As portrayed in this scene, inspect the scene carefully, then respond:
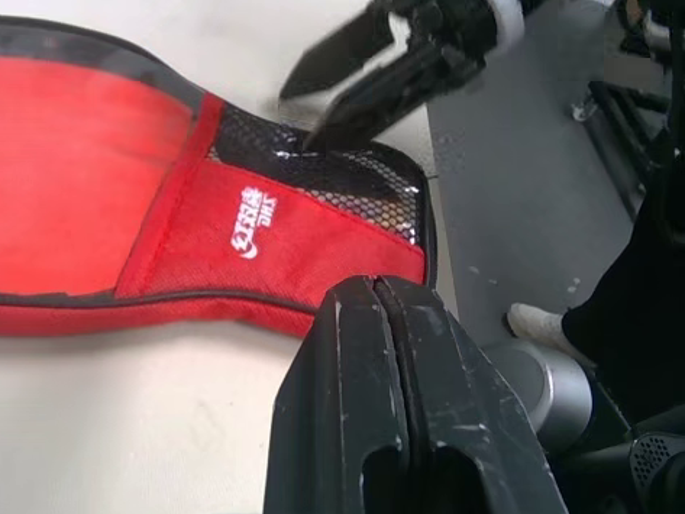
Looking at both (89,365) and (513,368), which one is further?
(513,368)

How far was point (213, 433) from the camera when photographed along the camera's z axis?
194 mm

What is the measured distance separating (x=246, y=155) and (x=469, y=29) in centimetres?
11.1

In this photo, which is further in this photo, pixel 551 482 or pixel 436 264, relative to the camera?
pixel 436 264

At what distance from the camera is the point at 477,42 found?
0.806 ft

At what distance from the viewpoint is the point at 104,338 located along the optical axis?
204 millimetres

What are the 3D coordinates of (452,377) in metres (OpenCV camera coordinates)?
(0.013, 0.014, 0.068)

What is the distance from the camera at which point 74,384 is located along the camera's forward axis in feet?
0.624

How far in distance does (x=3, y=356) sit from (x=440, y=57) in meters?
0.206

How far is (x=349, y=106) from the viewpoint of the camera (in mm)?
267

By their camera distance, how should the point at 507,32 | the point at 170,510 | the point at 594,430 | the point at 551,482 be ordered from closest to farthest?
the point at 551,482 → the point at 170,510 → the point at 507,32 → the point at 594,430

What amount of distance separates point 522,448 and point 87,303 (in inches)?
6.86

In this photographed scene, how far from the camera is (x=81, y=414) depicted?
0.606 ft

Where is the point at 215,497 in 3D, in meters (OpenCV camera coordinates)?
(-0.041, 0.077, 0.181)

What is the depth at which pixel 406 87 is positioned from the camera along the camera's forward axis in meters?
0.259

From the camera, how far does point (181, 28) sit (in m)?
0.360

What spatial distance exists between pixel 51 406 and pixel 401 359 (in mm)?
156

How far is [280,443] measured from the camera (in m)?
0.066

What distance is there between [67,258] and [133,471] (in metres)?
0.085

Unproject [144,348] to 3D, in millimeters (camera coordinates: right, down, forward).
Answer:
(-72, 33, 206)

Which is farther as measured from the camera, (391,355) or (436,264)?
(436,264)

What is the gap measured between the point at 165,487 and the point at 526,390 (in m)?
0.269

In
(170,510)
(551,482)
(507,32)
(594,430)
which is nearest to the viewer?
(551,482)
